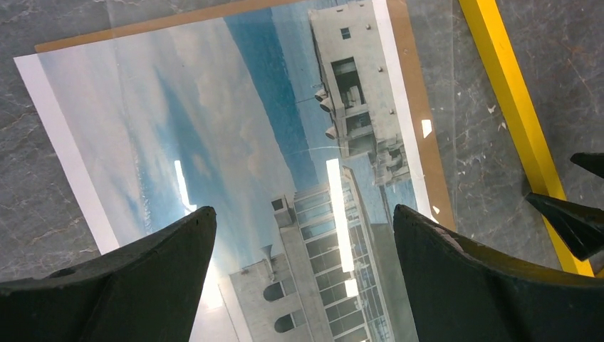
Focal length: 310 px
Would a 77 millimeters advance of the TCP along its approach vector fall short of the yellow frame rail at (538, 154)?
Yes
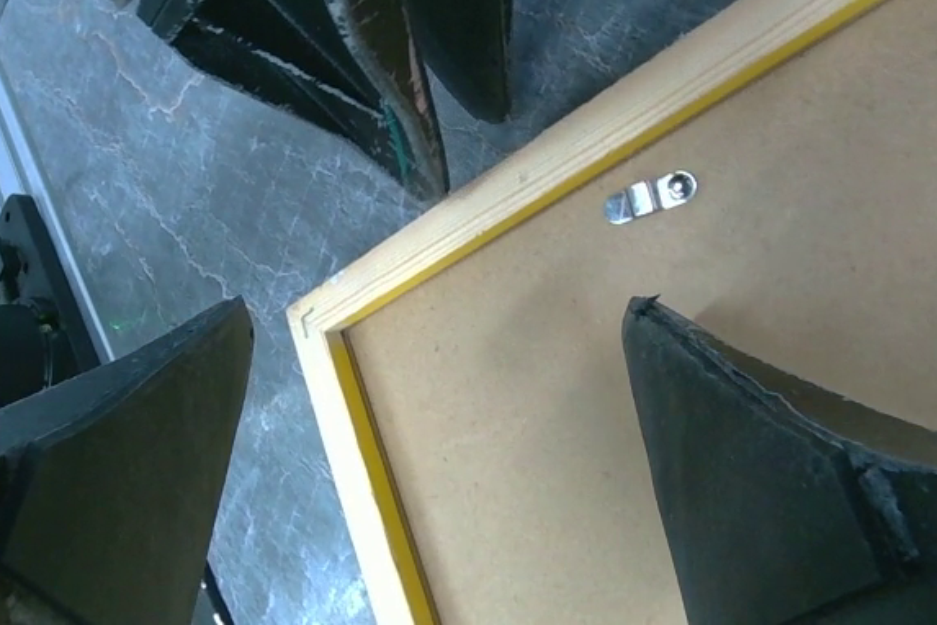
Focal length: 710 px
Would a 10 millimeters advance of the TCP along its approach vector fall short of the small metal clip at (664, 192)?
Yes
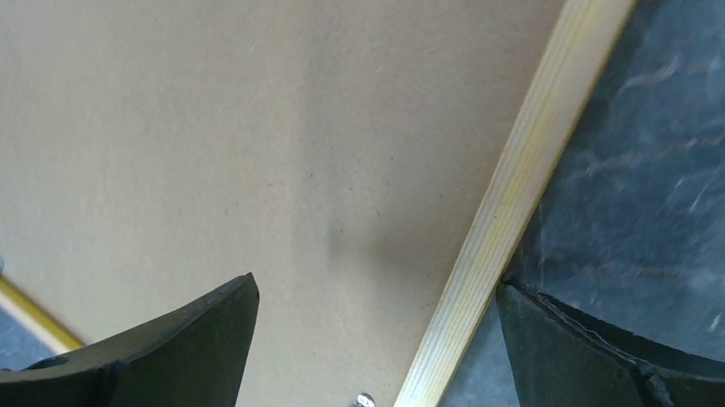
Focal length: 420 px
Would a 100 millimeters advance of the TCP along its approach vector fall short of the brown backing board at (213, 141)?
No
